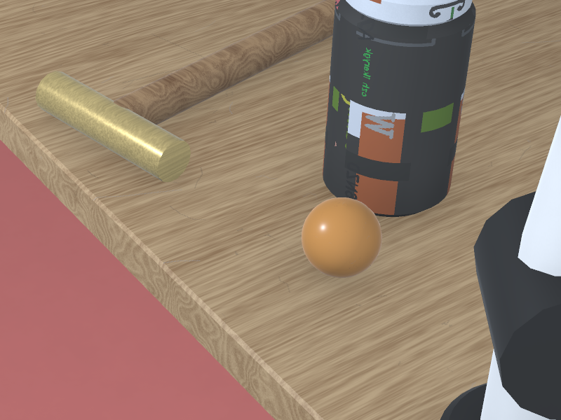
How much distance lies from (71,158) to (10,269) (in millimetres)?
1380

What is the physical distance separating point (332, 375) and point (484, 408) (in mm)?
109

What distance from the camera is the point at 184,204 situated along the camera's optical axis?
0.74 meters

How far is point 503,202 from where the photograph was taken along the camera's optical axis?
2.462 feet

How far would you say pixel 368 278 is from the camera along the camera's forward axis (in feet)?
2.26

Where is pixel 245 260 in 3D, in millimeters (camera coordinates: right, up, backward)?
(-19, -27, -697)

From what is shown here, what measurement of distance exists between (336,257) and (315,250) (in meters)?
0.01

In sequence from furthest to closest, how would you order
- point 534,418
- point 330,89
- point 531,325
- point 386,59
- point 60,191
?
point 60,191 > point 330,89 > point 386,59 > point 534,418 > point 531,325

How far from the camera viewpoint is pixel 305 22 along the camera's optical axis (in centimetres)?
87.1

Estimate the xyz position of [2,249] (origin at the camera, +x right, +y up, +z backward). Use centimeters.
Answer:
(-46.5, -6.6, -214.7)

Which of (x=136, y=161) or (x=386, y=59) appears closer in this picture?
(x=386, y=59)

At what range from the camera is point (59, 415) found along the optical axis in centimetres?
184.3

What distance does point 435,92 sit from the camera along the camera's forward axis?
0.68 m

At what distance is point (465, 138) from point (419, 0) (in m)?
0.17

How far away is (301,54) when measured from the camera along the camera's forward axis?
883 mm

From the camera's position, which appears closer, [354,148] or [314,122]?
[354,148]

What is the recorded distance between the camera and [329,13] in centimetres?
88.5

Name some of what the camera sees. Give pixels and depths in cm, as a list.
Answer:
- hammer (177,93): 79.5 cm
